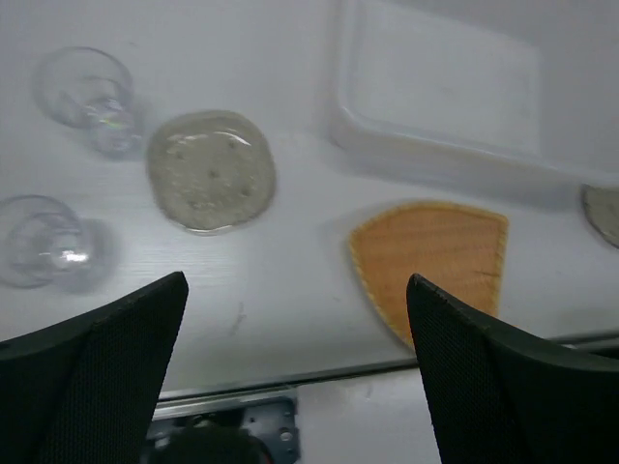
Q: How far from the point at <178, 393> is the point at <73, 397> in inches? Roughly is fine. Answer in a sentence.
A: It comes to 15in.
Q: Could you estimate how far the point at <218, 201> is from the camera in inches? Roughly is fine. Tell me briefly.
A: Somewhere near 18in.
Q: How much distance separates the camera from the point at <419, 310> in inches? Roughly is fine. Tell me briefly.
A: Maybe 5in.
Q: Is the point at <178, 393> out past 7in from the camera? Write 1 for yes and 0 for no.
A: 1
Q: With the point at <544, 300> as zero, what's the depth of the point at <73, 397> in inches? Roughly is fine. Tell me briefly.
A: Approximately -18in.
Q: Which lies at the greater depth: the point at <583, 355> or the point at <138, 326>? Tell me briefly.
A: Farther: the point at <138, 326>
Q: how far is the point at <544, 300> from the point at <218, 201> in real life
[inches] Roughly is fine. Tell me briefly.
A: ~19in
